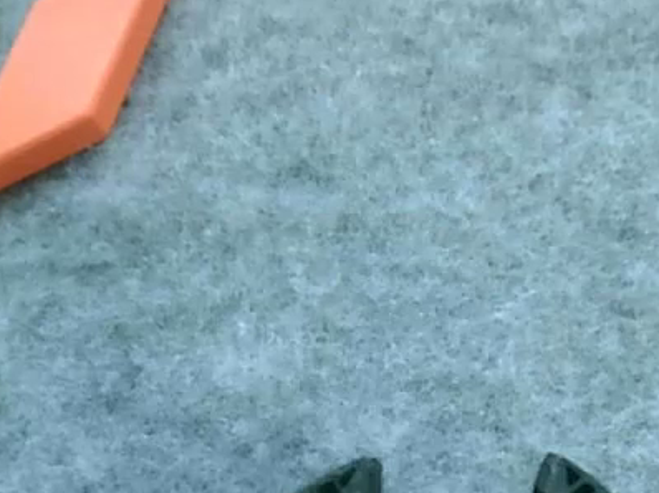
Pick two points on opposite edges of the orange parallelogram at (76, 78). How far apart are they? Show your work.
Physical span ~ 2.8 cm
Endpoints: (12, 47), (123, 101)
Span in the image = sqrt((123 - 12)**2 + (101 - 47)**2) = 123 px
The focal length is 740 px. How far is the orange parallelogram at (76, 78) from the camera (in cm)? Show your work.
Depth = focal length * physical span / span in the image = 740 * 2.8 / 123 = 16.8 cm
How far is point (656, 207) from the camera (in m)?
0.16
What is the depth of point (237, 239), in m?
0.16
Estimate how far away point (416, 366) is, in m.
0.15
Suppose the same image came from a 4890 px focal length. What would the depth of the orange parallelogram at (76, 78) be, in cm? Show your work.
Depth = focal length * physical span / span in the image = 4890 * 2.8 / 123 = 111.3 cm
